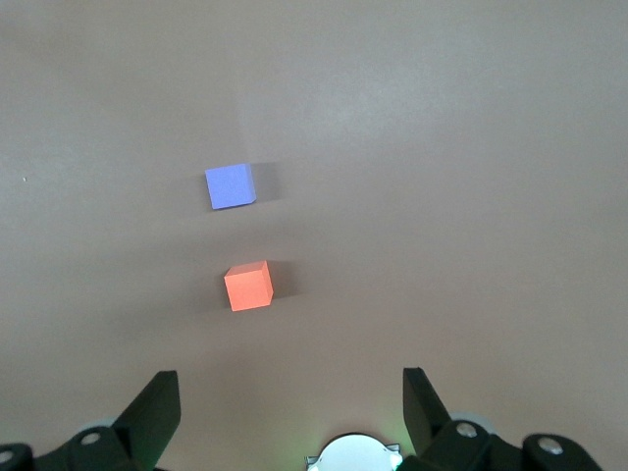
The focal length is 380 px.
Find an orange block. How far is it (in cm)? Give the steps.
Location: (249, 287)
Opposite edges: (227, 290), (271, 282)
Size in the image = sqrt((271 - 227)^2 + (290 - 282)^2) = 45 px
Real size ≈ 7.0 cm
Distance from the camera = focal length * real size / size in the image = 380 * 7.0 / 45 = 59.1 cm
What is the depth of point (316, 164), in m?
0.623
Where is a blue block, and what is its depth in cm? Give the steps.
Location: (230, 183)
Opposite edges: (209, 190), (252, 182)
Size in the image = sqrt((252 - 209)^2 + (190 - 182)^2) = 44 px
Real size ≈ 6.7 cm
Distance from the camera = focal length * real size / size in the image = 380 * 6.7 / 44 = 57.9 cm
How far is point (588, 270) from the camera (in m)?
0.668
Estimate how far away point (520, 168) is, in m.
0.628
